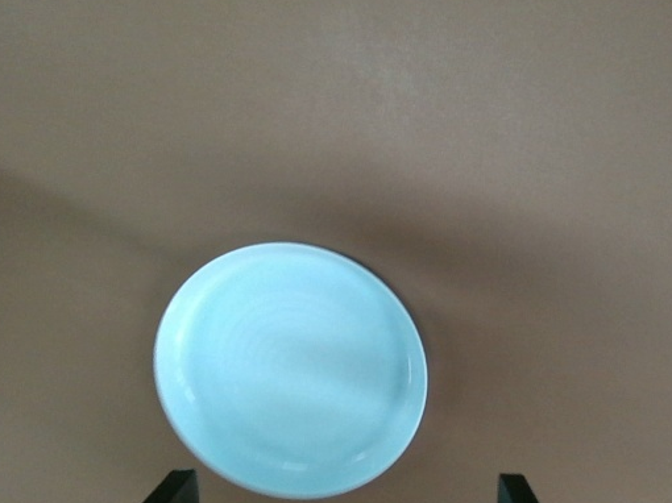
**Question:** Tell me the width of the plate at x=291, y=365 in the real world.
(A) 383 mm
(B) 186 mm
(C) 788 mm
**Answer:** B

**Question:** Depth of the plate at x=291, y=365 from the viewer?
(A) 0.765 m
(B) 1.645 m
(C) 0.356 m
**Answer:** C

